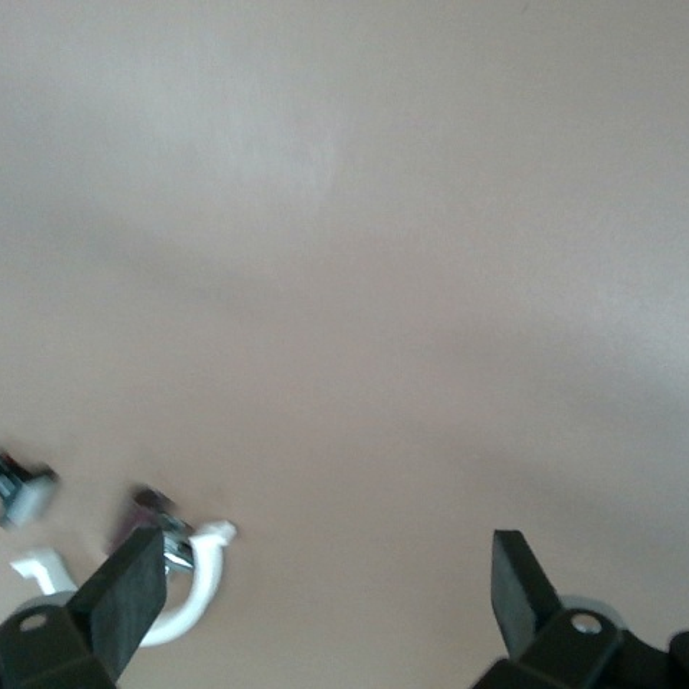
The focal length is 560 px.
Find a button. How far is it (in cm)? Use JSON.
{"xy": [16, 484], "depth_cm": 46.9}
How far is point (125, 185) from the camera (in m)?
0.432
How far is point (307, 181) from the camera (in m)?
0.418
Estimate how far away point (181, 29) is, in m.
0.406
